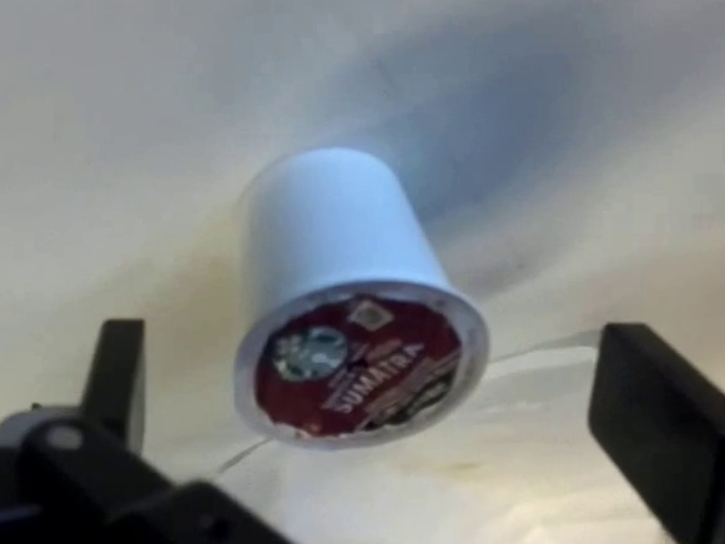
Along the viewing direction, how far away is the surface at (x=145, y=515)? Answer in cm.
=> 9 cm
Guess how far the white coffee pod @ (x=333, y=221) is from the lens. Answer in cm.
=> 17 cm
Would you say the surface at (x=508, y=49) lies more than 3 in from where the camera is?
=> yep
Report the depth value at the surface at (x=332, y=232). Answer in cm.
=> 17 cm
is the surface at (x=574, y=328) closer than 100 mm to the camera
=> nope
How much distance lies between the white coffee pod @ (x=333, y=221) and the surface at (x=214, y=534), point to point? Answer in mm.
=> 91 mm
